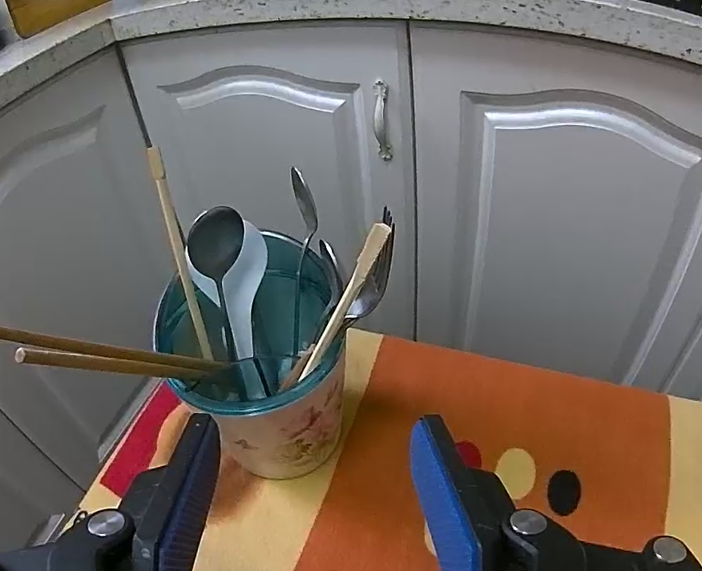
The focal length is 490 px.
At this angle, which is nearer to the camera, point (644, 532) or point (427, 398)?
point (644, 532)

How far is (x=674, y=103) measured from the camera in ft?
1.405

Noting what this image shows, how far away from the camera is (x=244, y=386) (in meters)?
0.335

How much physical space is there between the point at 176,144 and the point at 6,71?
32.0cm

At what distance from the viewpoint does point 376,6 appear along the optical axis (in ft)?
1.547

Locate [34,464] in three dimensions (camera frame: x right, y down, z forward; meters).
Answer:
(-0.499, 0.285, 0.633)

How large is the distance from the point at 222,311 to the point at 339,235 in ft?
1.463

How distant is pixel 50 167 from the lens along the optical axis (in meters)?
0.585

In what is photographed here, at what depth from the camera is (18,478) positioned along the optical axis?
1.970 ft

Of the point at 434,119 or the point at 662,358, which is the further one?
the point at 662,358

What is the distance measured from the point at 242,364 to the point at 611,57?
1.538ft

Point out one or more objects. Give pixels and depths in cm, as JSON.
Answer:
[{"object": "white floral cup", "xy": [296, 435], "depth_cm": 29.2}, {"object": "dark ladle spoon", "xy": [215, 247], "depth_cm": 30.1}, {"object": "cloth-covered table", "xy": [584, 455], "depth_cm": 33.4}]

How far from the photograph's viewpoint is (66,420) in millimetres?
694

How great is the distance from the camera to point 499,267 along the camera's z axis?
68.0 cm

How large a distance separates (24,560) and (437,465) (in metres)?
0.085

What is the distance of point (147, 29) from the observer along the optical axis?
58.1 centimetres

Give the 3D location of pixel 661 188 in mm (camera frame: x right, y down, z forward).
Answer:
(374, -118, 500)

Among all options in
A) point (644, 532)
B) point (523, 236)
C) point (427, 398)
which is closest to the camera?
point (644, 532)
